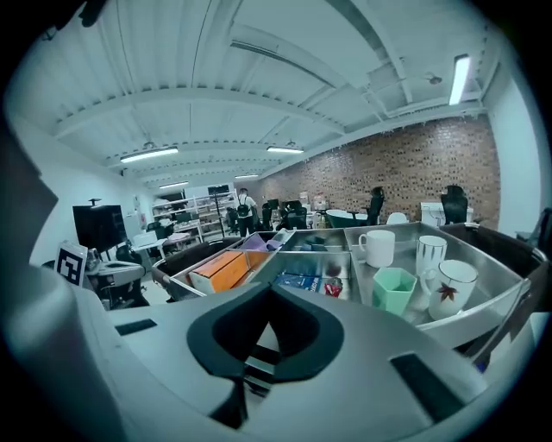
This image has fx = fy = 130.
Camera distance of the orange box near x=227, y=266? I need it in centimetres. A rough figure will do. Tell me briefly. Estimated at 36 centimeters.
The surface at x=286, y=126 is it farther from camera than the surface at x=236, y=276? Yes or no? yes
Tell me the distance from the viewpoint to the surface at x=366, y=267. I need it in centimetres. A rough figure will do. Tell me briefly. Estimated at 34 centimeters.
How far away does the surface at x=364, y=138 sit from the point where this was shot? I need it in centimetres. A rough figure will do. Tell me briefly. Approximately 254 centimeters.
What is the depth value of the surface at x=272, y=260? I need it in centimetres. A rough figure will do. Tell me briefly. Approximately 35 centimeters.
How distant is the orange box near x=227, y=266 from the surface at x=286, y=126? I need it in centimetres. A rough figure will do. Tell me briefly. 333 centimeters or so.
